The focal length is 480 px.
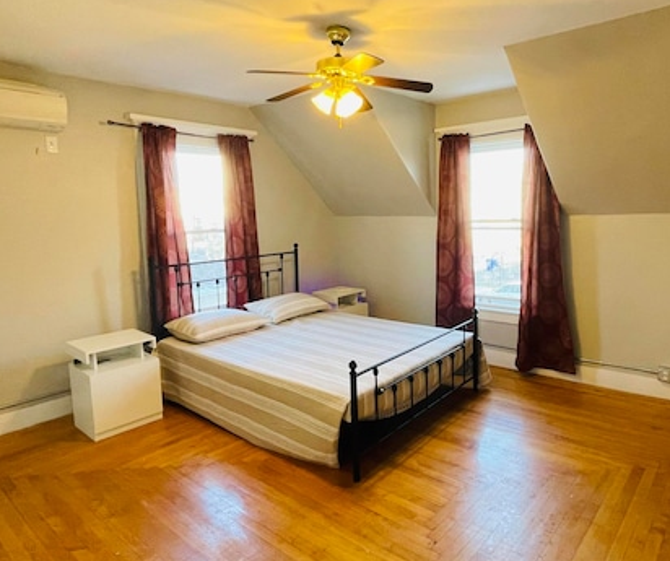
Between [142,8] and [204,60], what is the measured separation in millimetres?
870

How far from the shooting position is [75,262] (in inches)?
145

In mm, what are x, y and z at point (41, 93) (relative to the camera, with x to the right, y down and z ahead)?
(-2001, -1280, 3250)

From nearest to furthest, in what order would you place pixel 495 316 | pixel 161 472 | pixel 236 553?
pixel 236 553 < pixel 161 472 < pixel 495 316

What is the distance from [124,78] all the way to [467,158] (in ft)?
9.84

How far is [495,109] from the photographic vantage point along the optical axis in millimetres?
4256

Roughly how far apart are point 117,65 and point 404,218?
9.88ft

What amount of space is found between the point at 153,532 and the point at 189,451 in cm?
80

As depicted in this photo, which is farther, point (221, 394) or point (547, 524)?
point (221, 394)

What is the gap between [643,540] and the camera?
218 centimetres

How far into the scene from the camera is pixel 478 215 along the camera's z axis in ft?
15.0

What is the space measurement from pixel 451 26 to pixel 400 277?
2905 millimetres

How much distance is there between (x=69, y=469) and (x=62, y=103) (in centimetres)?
245

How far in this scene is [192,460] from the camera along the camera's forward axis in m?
3.02

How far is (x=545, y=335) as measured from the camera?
411cm

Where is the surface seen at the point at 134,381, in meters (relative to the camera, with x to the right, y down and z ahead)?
(-1.42, 0.71, 3.42)

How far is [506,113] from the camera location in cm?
419

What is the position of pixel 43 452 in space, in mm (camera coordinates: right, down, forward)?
(-1897, 1119, 3143)

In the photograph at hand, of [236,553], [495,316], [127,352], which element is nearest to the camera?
[236,553]

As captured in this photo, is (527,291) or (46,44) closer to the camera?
(46,44)

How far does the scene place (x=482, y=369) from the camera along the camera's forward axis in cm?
392

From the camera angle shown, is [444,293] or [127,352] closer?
[127,352]

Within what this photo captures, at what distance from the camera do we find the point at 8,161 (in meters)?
3.32
